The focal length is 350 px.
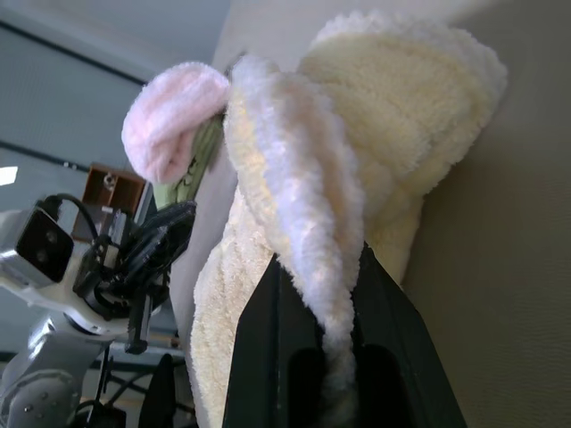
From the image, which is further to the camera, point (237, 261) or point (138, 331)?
point (138, 331)

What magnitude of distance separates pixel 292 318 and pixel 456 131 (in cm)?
7.6

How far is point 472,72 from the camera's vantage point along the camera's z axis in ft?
0.326

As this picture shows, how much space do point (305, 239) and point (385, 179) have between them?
0.039 metres

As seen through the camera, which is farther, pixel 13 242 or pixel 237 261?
pixel 13 242

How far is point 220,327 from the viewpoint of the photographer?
0.367 feet

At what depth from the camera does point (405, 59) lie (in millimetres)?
99

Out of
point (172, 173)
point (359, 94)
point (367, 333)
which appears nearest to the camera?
point (367, 333)

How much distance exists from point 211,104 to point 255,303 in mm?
363

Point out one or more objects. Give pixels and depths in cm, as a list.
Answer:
- towel (308, 232): 6.2 cm

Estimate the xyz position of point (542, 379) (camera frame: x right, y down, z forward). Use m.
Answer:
(0.062, 0.040, 0.084)

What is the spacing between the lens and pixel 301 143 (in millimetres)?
65

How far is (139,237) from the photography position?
0.244 m

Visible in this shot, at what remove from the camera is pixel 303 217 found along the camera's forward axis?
0.204 ft

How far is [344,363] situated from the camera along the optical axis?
6.0 cm

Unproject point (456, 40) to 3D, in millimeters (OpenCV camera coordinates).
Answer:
(50, -49, 100)

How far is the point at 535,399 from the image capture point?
8.4 centimetres

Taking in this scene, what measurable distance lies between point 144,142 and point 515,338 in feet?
1.340
